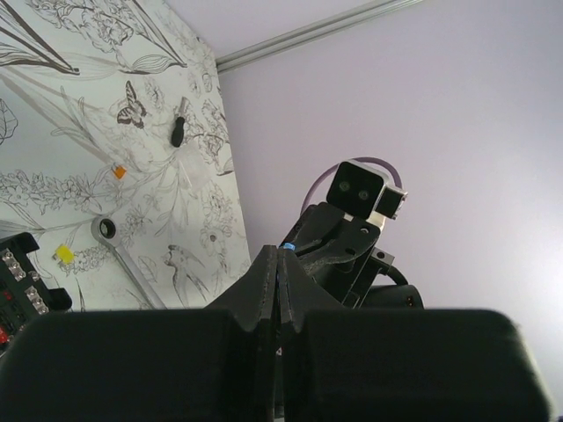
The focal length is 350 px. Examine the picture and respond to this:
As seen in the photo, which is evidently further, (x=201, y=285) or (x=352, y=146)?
(x=352, y=146)

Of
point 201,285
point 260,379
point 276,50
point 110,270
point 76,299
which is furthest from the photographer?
point 276,50

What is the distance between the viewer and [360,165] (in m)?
0.290

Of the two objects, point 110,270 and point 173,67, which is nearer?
point 110,270

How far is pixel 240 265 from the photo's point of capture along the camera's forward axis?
79.4cm

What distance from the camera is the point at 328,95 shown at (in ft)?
2.827

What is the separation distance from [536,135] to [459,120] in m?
0.161

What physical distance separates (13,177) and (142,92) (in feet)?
0.946

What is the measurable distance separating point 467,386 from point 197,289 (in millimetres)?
611

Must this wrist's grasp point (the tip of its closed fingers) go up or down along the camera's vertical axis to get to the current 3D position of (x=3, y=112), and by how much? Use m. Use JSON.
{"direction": "up", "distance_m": 0.119}

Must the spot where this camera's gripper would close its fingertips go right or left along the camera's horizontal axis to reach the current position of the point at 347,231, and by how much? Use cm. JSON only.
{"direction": "right", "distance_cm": 5.4}

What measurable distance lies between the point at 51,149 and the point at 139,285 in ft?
0.664

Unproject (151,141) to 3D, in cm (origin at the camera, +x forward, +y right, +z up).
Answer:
(57.3, -21.8, 11.9)

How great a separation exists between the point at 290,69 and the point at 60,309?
29.98 inches

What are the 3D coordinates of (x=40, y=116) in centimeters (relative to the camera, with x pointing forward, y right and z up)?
(38.5, -27.3, 10.8)

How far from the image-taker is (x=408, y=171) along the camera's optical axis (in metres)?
0.817

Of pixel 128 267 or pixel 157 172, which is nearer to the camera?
pixel 128 267

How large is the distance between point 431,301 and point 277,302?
809 mm

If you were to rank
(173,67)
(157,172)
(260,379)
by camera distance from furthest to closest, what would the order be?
(173,67) > (157,172) > (260,379)

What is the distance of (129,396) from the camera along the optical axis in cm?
2.9

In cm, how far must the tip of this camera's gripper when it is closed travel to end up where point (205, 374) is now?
11.7

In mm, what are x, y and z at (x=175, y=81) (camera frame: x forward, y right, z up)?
(683, -212, 261)

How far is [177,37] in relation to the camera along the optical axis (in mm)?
729

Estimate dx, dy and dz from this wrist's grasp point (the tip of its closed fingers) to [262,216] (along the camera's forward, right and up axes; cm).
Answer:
(73.3, -4.3, 0.7)

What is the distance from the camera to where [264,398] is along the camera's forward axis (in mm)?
71

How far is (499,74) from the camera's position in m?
0.771

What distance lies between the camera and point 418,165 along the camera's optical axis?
0.812 metres
